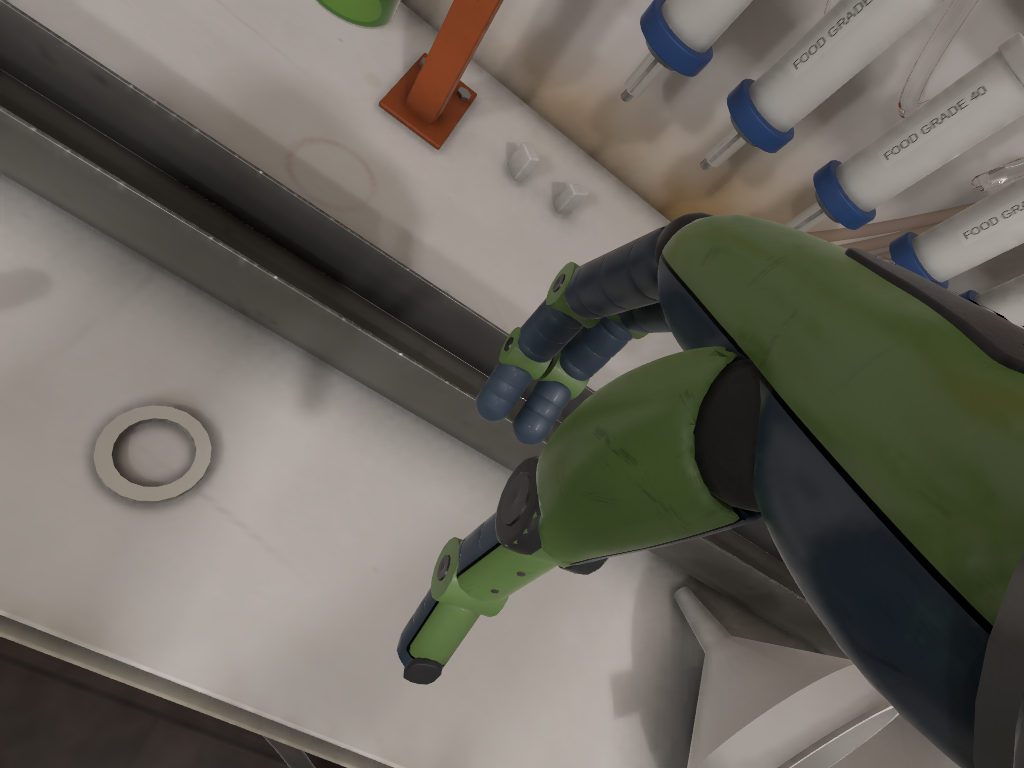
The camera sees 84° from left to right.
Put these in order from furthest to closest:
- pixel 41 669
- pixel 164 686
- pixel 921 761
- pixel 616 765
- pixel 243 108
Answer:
1. pixel 41 669
2. pixel 921 761
3. pixel 243 108
4. pixel 616 765
5. pixel 164 686

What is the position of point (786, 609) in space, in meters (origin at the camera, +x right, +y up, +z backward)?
(0.213, -0.175, -0.441)

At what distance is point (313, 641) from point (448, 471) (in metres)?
0.125

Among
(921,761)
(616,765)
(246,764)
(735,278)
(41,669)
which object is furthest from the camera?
(246,764)

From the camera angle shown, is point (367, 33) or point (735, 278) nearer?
point (735, 278)

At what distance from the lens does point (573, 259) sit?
0.526 meters

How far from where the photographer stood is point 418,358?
0.390 meters

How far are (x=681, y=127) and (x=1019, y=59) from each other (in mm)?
275

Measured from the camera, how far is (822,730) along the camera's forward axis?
0.294 meters

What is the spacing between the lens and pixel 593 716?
355 millimetres

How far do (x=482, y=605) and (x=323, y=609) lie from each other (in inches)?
7.37

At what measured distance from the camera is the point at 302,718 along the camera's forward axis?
0.276 m

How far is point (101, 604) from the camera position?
0.254 m

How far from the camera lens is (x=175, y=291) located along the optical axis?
326 millimetres

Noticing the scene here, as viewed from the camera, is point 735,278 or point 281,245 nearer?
point 735,278

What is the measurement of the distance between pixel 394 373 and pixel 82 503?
0.163 meters

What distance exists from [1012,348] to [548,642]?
344 millimetres

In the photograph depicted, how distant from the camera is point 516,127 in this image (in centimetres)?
56.2

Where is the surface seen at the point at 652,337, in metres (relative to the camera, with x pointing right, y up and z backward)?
(0.134, 0.044, -0.541)

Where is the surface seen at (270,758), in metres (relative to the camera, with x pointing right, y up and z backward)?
(-0.420, -0.652, -0.989)

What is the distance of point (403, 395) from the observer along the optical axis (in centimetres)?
35.9

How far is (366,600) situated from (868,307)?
30.1 centimetres

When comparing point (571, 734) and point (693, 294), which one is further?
point (571, 734)
